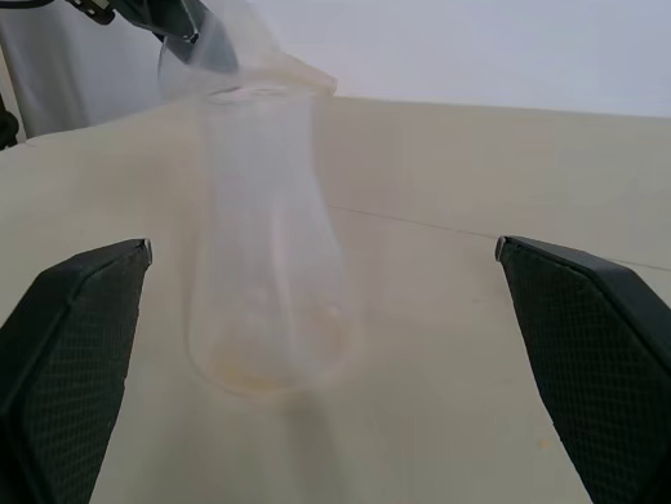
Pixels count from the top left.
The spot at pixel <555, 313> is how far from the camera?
83 mm.
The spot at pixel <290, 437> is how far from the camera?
208 mm.
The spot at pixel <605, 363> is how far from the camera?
71 mm.
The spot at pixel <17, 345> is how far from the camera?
60 mm.
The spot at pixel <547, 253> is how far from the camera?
87 mm.
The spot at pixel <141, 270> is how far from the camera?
94 mm.
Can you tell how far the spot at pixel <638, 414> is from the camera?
66 mm.
